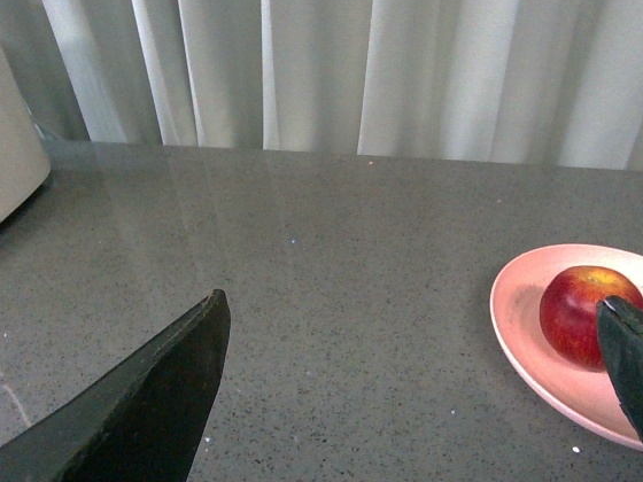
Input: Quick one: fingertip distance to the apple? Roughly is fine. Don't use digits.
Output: thirty centimetres
